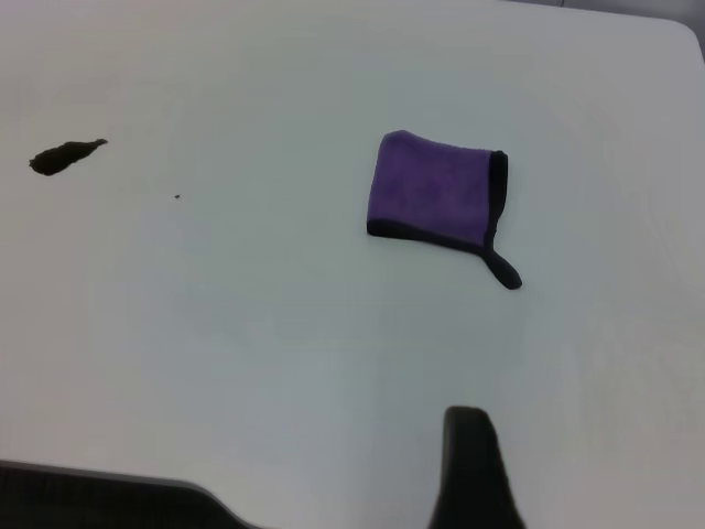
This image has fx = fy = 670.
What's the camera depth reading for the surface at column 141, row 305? 53.0cm.
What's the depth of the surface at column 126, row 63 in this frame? 68.1cm.
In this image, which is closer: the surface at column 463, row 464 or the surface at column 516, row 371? The surface at column 463, row 464.
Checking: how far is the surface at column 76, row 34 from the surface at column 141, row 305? 34.3cm.
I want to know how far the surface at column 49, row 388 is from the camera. 49.0cm.
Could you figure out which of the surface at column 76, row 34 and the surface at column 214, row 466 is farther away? The surface at column 76, row 34.
